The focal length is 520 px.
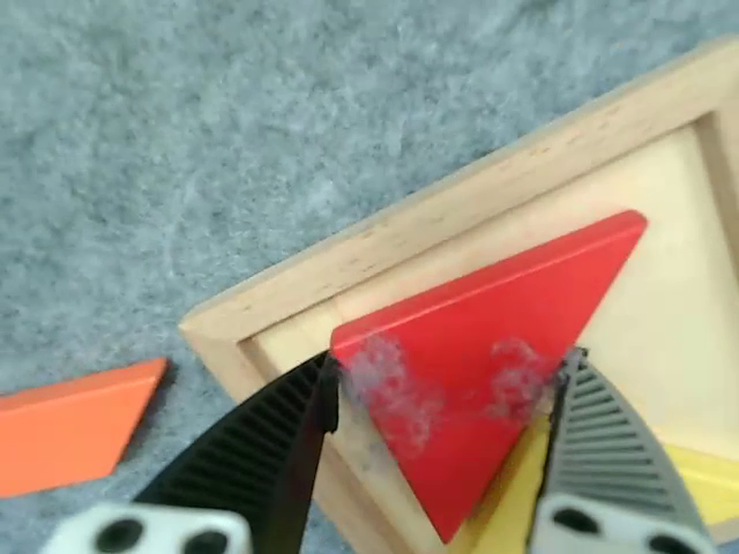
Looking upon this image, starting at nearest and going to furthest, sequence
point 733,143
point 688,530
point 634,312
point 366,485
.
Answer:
point 688,530
point 733,143
point 634,312
point 366,485

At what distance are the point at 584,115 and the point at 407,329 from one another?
54 millimetres

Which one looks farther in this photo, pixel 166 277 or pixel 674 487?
pixel 166 277

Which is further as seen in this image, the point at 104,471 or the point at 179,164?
the point at 104,471

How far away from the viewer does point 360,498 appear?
139 millimetres

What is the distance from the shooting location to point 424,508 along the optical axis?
0.448 feet

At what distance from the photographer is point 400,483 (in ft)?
0.462

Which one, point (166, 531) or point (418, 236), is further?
point (418, 236)

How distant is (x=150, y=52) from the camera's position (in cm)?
10.0

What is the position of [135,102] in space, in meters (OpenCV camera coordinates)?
(-0.046, -0.035, 0.104)

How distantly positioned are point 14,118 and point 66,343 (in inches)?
2.07

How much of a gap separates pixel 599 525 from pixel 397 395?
0.174 feet

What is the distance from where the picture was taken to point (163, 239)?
116mm

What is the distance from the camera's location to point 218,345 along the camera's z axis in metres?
0.119

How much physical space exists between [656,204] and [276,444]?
0.091m

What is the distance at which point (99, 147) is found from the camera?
10.8 centimetres

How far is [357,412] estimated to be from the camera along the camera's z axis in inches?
5.00

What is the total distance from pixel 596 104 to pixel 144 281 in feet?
0.336

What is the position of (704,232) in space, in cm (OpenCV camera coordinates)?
(7.2, -0.9, 11.2)

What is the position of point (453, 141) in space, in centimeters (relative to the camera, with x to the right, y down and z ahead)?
(1.7, -2.7, 10.6)

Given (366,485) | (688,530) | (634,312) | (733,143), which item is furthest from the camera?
(366,485)

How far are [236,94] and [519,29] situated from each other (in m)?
0.055

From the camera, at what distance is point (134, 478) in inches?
5.68
